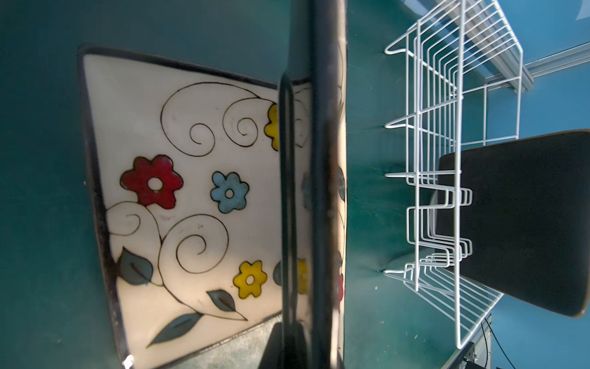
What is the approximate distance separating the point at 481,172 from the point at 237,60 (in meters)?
0.38

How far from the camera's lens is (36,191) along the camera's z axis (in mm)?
139

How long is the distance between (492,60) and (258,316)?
646 millimetres

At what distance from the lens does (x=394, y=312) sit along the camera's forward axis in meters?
0.38

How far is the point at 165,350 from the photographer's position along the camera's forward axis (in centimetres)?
16.1

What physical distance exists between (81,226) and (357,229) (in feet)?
0.96

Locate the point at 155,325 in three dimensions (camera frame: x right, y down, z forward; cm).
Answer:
(-10.6, 9.9, 16.1)

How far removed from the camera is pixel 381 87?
0.36 meters

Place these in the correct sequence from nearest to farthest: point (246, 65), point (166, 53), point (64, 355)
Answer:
point (64, 355)
point (166, 53)
point (246, 65)

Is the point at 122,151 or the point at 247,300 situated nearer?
the point at 122,151

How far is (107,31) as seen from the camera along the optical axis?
167mm

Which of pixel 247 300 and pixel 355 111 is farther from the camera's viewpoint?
pixel 355 111

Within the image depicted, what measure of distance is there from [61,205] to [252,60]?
0.19 meters

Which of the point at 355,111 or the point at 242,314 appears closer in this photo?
the point at 242,314

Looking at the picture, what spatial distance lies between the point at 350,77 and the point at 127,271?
12.55 inches

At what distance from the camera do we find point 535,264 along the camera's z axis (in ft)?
0.90

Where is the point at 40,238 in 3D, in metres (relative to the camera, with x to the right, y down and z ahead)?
(-0.158, 0.031, 0.138)

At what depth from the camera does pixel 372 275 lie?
0.34 meters

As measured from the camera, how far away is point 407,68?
1.315ft

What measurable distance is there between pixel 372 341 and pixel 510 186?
0.965 feet

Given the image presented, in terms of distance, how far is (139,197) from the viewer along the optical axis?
157 millimetres

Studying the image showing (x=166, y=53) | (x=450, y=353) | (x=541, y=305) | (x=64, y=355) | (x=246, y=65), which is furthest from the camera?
(x=450, y=353)

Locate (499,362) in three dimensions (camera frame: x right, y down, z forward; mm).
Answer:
(724, 584, 723)
